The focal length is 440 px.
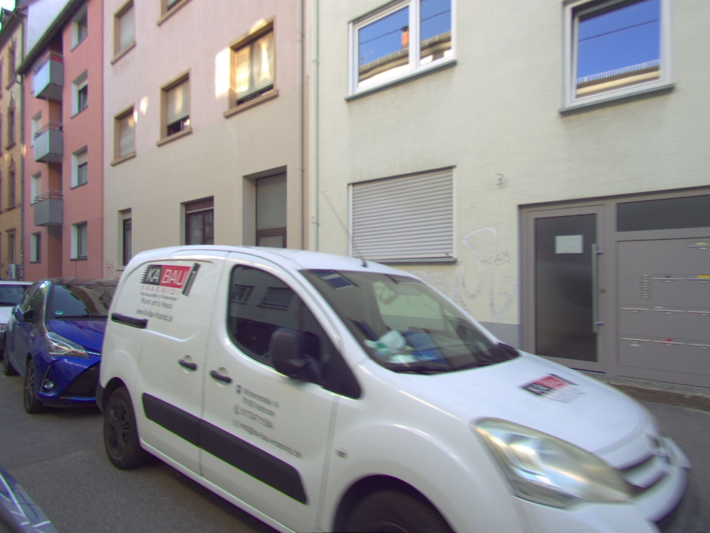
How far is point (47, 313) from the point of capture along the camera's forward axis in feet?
17.5

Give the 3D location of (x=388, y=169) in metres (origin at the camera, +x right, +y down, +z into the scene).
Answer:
(0.53, -1.49, 7.02)

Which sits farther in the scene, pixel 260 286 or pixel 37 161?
pixel 37 161

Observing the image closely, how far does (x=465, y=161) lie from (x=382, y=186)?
1.52m

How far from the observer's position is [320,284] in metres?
2.40

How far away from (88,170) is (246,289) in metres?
18.9

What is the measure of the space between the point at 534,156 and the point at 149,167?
36.2 ft

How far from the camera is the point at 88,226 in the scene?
15962 millimetres

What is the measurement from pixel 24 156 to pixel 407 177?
77.8ft

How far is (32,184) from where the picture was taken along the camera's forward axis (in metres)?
21.5

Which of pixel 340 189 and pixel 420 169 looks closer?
pixel 420 169

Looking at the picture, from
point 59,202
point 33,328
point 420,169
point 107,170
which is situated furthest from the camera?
point 59,202

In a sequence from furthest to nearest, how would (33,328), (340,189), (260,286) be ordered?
(340,189), (33,328), (260,286)

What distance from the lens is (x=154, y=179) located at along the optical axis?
12.5 m

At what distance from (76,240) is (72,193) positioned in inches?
70.0

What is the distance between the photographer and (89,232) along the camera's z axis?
16.0m

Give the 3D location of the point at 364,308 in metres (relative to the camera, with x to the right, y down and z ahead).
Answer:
(0.08, 0.36, 3.88)

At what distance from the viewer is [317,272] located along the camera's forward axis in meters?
2.52

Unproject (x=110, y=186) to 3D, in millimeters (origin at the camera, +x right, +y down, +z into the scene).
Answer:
(-8114, -2575, 14776)

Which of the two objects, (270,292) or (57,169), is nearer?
(270,292)

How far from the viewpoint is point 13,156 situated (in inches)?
944

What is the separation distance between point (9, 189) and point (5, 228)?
2209 millimetres

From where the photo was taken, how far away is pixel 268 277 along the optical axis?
261cm
